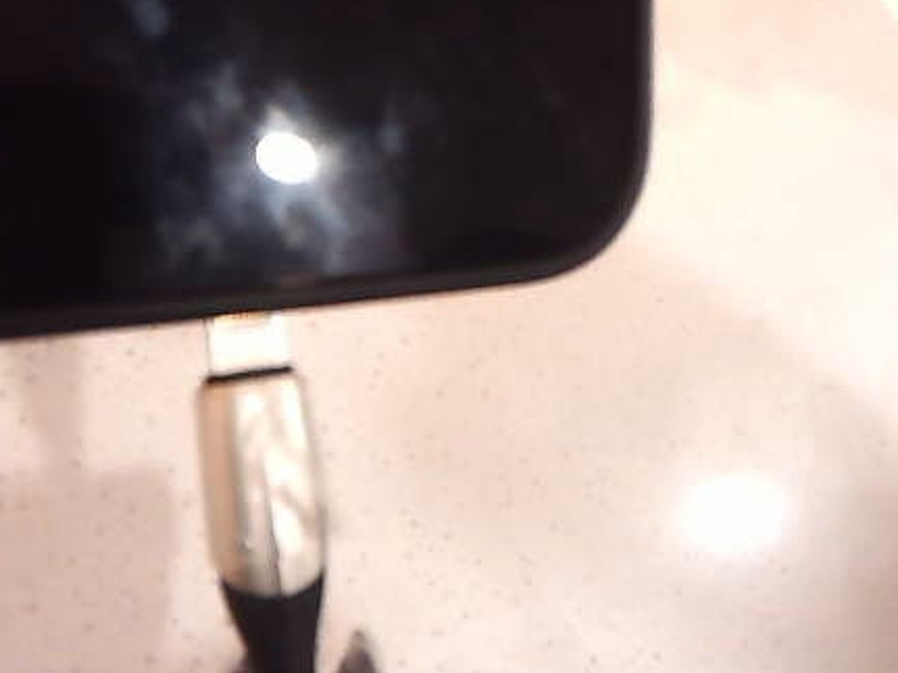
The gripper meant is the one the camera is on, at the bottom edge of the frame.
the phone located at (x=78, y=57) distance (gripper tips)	2.4 in
